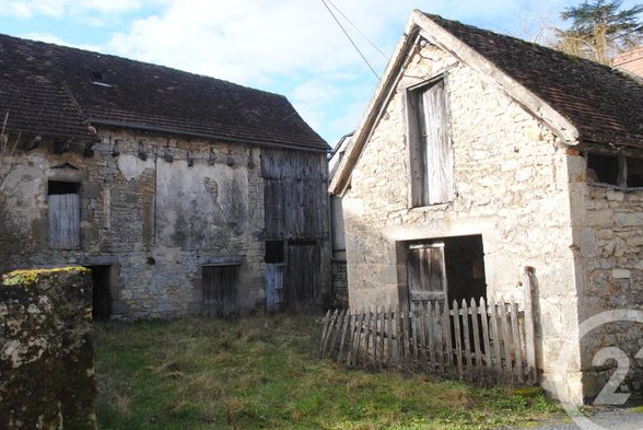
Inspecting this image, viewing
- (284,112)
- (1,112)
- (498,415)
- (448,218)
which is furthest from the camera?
(284,112)

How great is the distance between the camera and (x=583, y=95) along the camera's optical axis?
825 centimetres

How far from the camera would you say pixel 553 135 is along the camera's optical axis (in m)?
7.10

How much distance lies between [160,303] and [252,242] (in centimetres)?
325

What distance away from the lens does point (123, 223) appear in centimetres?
1413

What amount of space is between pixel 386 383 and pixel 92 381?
493 cm

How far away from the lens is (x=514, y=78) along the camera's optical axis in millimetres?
7575

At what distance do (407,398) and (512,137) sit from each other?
3.78 m

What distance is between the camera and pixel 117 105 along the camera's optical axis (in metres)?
14.7

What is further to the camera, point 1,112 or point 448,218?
point 1,112

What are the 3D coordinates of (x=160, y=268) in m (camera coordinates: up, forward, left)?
(-1.43, 14.66, 4.29)

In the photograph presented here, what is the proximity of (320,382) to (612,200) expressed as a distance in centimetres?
459

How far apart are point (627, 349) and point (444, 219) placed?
301 cm

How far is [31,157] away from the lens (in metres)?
12.7

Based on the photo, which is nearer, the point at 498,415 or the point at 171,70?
the point at 498,415

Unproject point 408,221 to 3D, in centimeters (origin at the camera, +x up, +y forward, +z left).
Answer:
(-11, 918, -145)

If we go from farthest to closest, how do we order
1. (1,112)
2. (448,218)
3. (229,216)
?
(229,216)
(1,112)
(448,218)

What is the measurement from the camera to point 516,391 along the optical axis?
697 centimetres

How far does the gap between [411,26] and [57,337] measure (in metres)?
7.69

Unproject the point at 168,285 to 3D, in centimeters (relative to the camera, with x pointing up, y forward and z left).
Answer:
(-187, 1474, 408)

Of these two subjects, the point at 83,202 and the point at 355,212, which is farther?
the point at 83,202

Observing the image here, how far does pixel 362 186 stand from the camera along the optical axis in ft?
33.3

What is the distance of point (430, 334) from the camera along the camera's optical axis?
8018 millimetres
